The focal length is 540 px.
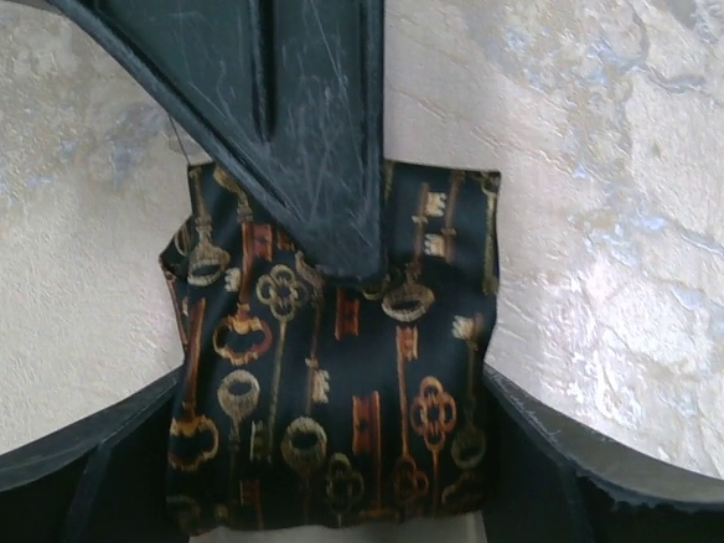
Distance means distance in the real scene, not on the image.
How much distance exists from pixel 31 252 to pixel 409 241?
0.425ft

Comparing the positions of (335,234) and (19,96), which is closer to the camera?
(335,234)

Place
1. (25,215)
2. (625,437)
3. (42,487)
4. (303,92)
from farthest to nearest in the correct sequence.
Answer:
(25,215) → (625,437) → (303,92) → (42,487)

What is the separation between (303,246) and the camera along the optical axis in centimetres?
11.1

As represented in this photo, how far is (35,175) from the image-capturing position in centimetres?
18.1

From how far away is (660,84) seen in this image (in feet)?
0.610

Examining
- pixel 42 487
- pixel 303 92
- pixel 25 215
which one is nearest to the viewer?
pixel 42 487

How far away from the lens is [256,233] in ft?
0.376

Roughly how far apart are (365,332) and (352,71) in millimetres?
51

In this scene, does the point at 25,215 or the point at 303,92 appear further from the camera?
the point at 25,215

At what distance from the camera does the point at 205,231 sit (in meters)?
0.116

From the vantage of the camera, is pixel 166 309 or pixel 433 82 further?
pixel 433 82

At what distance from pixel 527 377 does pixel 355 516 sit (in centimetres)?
7.1

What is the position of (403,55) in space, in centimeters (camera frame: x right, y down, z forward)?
(1.5, -7.7, 19.3)

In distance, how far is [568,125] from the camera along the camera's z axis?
18.1 centimetres

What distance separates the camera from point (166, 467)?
106mm

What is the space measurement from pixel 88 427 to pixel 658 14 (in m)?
0.224

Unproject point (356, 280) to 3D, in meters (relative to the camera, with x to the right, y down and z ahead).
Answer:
(-0.001, 0.002, 0.111)

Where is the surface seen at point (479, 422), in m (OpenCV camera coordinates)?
(0.024, 0.031, 0.108)

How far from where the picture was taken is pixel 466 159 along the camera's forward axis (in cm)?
17.8

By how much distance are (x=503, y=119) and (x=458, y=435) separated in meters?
0.118

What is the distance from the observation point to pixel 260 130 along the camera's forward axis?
0.353 feet

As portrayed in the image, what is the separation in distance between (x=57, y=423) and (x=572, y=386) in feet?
0.489
